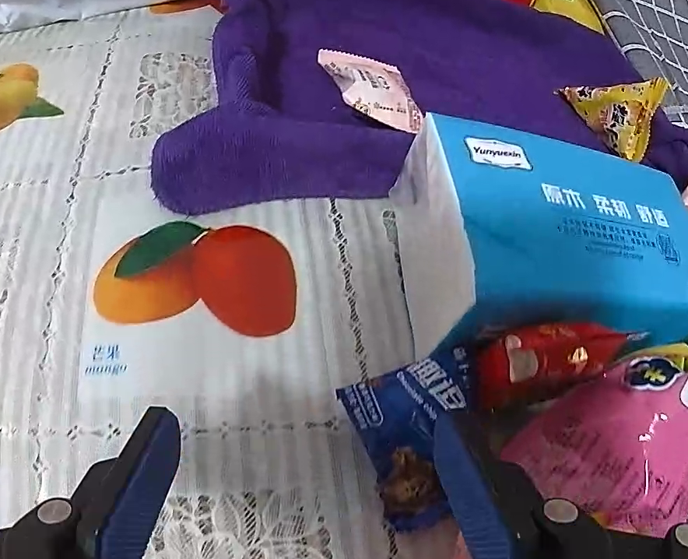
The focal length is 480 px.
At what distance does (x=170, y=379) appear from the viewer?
16.2 cm

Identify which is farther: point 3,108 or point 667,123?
point 667,123

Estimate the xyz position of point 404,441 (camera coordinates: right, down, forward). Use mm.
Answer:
(20, 52, 149)

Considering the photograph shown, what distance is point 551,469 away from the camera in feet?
0.477

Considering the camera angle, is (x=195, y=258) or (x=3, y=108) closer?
(x=195, y=258)

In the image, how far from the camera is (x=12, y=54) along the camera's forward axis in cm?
23.6

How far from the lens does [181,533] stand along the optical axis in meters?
0.135

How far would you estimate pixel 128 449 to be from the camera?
0.287ft

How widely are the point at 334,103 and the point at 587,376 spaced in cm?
19.2

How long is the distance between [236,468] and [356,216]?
0.123 m

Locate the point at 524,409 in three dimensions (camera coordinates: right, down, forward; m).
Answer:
(0.067, 0.047, 0.162)

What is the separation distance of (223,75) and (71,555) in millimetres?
205

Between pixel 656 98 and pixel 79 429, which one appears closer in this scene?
pixel 79 429

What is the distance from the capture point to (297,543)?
5.63 inches

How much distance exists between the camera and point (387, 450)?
0.491 feet

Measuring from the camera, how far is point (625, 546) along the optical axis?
6.8 cm

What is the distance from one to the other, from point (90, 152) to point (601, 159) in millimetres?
245

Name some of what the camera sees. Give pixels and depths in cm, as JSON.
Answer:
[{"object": "blue tissue pack", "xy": [564, 237], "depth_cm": 16.2}, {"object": "dark blue snack packet", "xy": [393, 431], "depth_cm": 15.0}]
